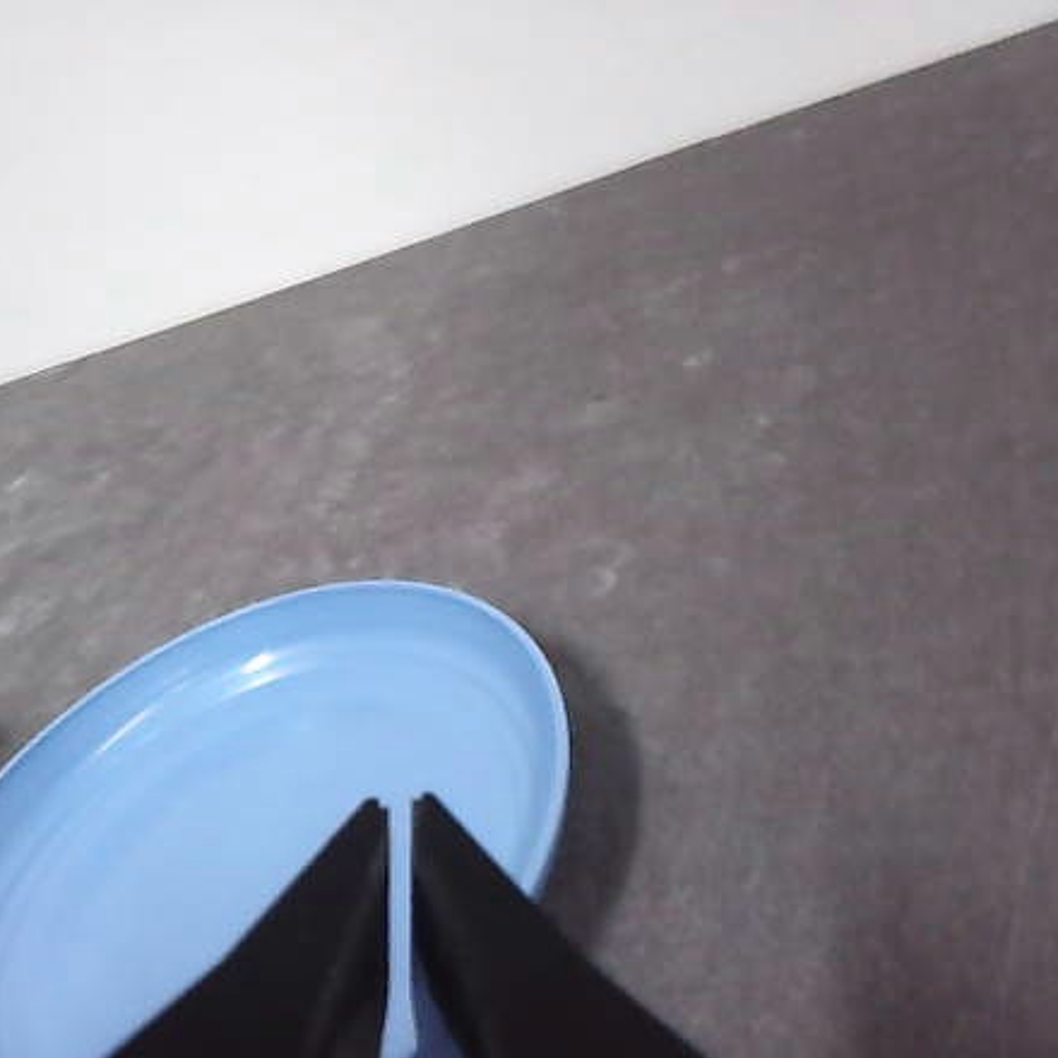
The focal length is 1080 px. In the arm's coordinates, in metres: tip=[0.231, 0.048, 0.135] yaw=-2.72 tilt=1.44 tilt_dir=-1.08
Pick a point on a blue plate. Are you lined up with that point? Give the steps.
Blue plate: pixel (126, 847)
Where the gripper would land if lowered vertically: below the picture
Offset right in the picture ≈ -0.138 m
Offset up in the picture ≈ 0.151 m
Picture right, in the arm's axes = (cos(yaw), sin(yaw)) = (cos(-2.72), sin(-2.72)) = (-0.912, -0.409)
Picture up, in the arm's axes = (-sin(yaw), cos(yaw)) = (0.409, -0.912)
Move = offset right × picture right + offset up × picture up = -0.138 × (-0.912, -0.409) + 0.151 × (0.409, -0.912) = (0.188, -0.081) m
Target = tip + move = (0.231, 0.048) + (0.188, -0.081) = (0.419, -0.033) m
Length of the move = √(0.188² + (-0.081)²) = 0.205 m
Lined up (within 0.02 m)? 0.205 ≥ 0.02, so no
